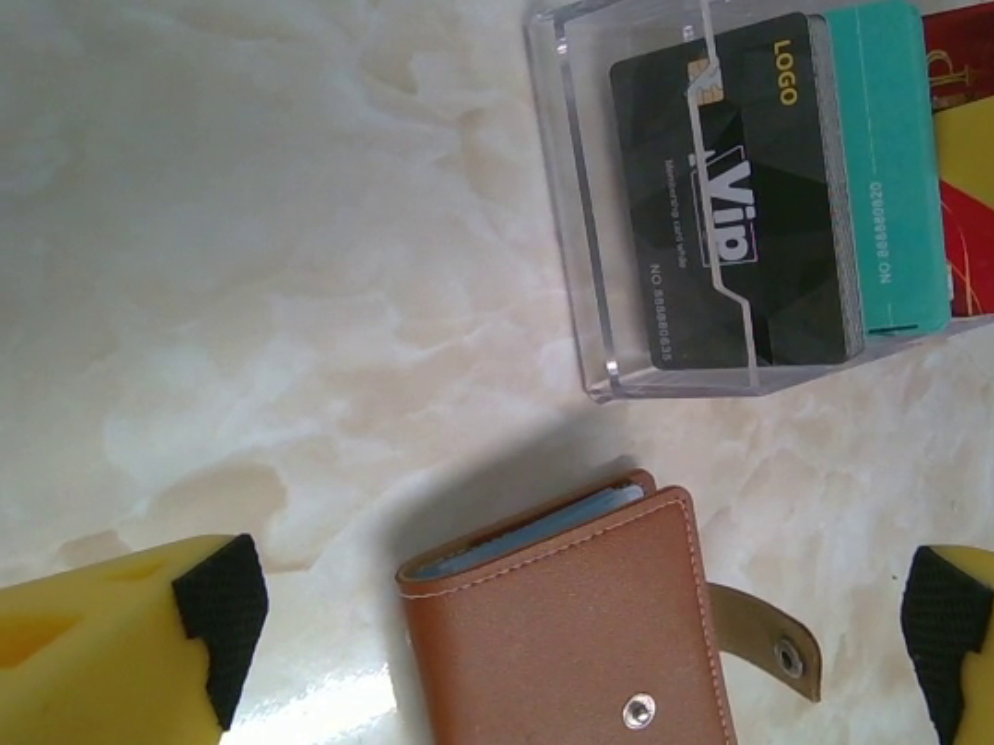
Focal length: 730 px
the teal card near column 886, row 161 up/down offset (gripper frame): Up: 25 millimeters
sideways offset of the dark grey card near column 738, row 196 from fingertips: Right: 39 millimeters
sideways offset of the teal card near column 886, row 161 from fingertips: Right: 78 millimeters
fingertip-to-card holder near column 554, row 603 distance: 83 millimeters
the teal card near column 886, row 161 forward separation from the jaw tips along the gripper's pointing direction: 115 millimeters
